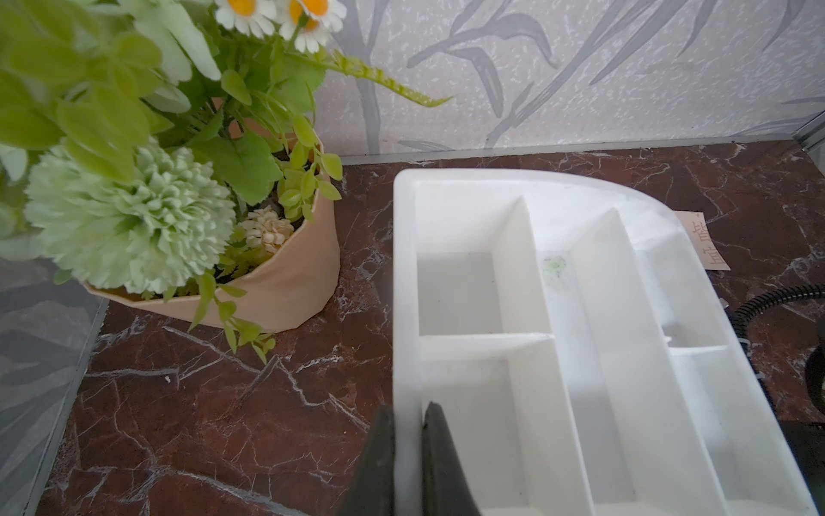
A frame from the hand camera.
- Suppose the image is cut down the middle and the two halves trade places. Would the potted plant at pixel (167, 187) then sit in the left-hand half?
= no
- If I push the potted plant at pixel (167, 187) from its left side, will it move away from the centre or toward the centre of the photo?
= toward the centre
